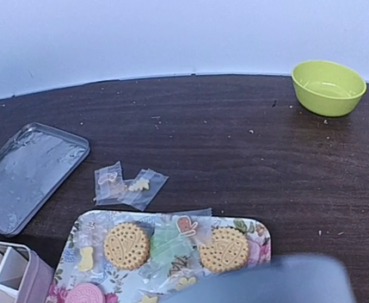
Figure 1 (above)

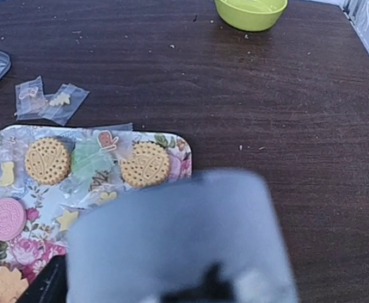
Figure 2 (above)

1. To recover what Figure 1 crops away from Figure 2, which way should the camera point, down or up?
down
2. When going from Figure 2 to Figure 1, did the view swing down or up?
up
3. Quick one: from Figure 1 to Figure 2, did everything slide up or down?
up
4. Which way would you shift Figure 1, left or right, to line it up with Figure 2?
left
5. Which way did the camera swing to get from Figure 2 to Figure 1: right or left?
left
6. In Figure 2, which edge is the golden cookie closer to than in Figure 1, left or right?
left
